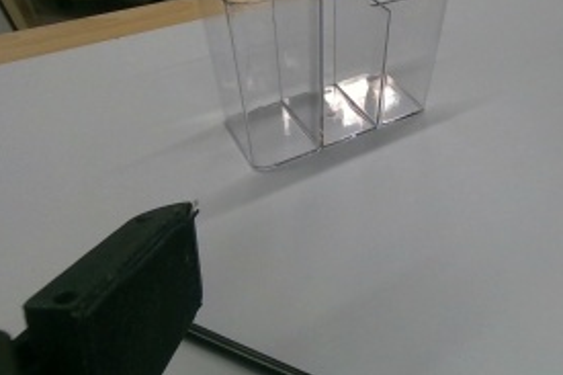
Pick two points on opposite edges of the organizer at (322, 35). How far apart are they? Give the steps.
Actual span ~ 13.1 cm
Edge pixels: (214, 66), (441, 21)
Span in the image = sqrt((441 - 214)**2 + (66 - 21)**2) = 231 px
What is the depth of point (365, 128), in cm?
28.6
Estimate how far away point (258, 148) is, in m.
0.251
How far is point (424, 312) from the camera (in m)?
0.206
